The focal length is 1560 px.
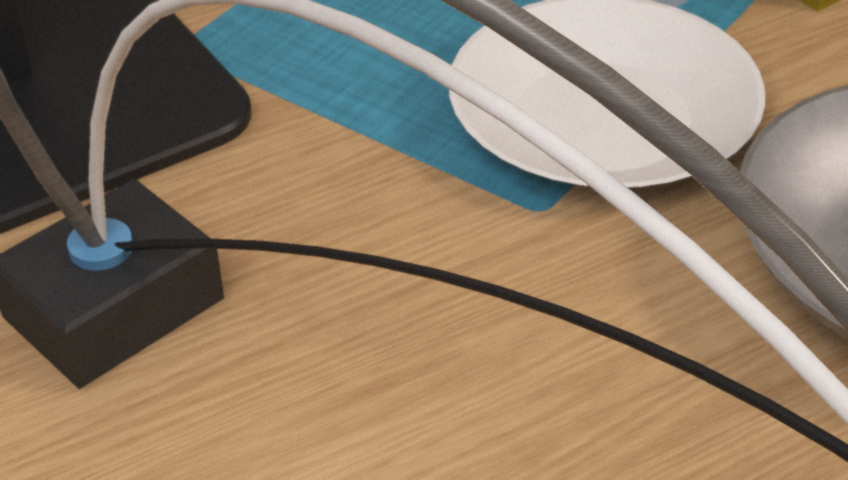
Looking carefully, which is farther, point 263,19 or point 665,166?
point 263,19

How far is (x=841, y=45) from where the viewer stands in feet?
2.588

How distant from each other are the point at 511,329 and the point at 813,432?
25.0cm

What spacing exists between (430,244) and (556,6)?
16.5 cm

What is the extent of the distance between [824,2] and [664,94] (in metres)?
0.119

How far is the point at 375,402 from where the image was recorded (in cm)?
61.8

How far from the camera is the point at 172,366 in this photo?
0.634m

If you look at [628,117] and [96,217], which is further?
[96,217]

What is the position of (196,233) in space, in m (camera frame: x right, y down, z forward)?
(-0.093, -0.003, 0.639)

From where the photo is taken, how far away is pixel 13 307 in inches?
24.98

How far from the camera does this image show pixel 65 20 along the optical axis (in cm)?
79.7

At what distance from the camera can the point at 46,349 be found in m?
0.629

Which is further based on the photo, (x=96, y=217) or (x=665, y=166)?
(x=665, y=166)

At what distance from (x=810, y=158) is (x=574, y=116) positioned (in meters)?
0.114

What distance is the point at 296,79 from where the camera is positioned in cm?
77.4

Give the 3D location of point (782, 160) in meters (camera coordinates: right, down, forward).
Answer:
(0.158, -0.035, 0.685)

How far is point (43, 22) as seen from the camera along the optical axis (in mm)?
796
